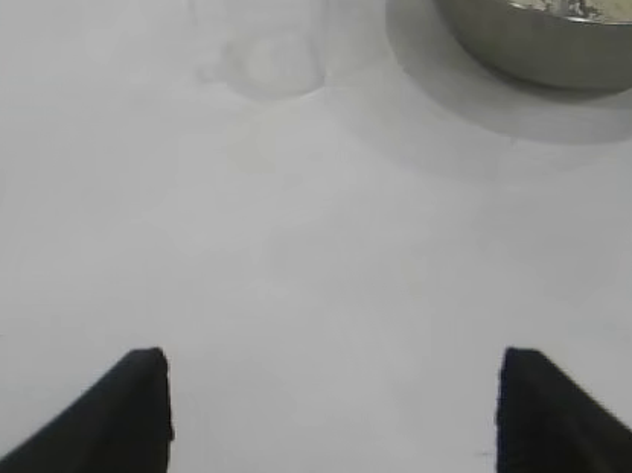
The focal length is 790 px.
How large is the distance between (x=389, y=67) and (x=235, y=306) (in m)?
0.183

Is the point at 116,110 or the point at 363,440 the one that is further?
the point at 116,110

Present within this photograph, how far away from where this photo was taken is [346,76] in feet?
1.552

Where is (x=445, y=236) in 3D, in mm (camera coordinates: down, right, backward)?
(0, 67, -405)

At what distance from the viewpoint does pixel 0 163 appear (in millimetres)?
447

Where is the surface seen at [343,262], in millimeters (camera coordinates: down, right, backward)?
(13, 14, -400)

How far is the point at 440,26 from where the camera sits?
0.494 metres

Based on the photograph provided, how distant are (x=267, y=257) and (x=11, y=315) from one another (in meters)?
0.128

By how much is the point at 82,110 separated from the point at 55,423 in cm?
39.7

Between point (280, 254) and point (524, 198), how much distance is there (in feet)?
0.436

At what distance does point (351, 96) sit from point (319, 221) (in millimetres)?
91

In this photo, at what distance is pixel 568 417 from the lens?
9.7 centimetres

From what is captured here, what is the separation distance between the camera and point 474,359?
0.365 metres

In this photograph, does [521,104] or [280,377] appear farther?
[521,104]

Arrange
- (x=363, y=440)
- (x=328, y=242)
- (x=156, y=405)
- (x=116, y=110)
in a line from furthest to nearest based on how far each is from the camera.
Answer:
(x=116, y=110) > (x=328, y=242) > (x=363, y=440) > (x=156, y=405)

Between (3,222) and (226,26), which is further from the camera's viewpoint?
(226,26)

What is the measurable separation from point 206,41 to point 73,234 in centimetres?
15.5

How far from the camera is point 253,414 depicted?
14.02 inches

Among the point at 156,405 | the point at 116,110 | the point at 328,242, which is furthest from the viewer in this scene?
the point at 116,110

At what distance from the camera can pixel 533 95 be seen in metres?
0.458

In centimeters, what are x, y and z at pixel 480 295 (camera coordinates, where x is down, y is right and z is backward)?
(2.9, 8.1, -38.4)

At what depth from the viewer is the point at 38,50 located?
0.496 m

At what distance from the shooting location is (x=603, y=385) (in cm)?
35.3
